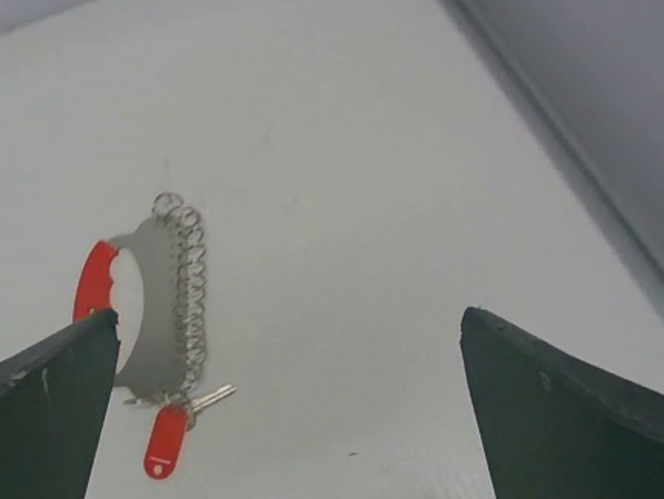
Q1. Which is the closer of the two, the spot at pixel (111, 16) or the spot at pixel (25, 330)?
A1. The spot at pixel (25, 330)

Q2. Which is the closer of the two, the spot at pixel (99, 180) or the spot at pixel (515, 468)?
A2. The spot at pixel (515, 468)

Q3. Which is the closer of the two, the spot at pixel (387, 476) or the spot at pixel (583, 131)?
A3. The spot at pixel (387, 476)

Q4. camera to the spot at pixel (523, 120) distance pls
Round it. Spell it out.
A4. Forty-eight centimetres

